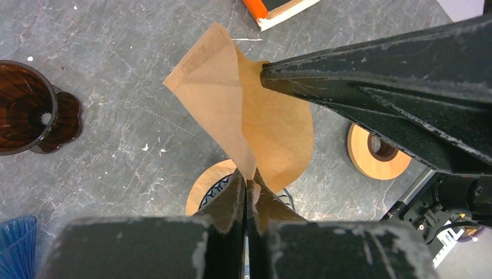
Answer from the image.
**The wooden disc seen at x=383, y=164 is on the left or the right of the end effector?**
Right, no doubt.

**How long is a straight line from the fingertips to the brown paper coffee filter seen at x=257, y=121?**
About 4.1cm.

**Quick check: fingertips to the wooden disc seen at x=383, y=164, along the approach axis, how far?**
Roughly 15.1cm ahead of the tips.

